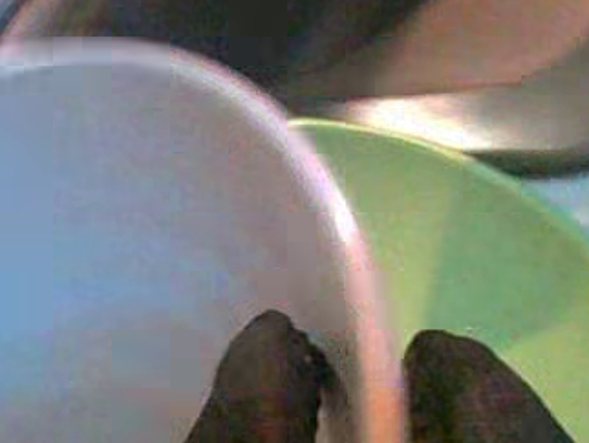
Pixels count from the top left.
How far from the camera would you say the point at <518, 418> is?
The point at <518, 418> lies at roughly 71 mm from the camera.

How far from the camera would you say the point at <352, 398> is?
The point at <352, 398> lies at roughly 81 mm from the camera.

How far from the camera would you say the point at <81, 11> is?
The point at <81, 11> lies at roughly 479 mm from the camera.

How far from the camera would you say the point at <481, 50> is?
The point at <481, 50> lies at roughly 182 mm from the camera.

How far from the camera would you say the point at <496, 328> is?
The point at <496, 328> lies at roughly 131 mm from the camera.

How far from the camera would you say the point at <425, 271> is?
The point at <425, 271> lies at roughly 149 mm from the camera.

